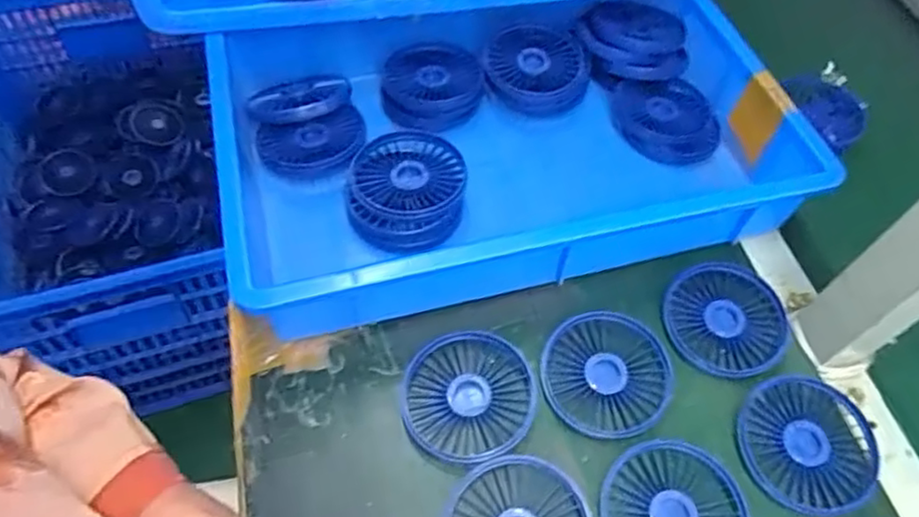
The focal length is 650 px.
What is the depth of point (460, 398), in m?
0.429
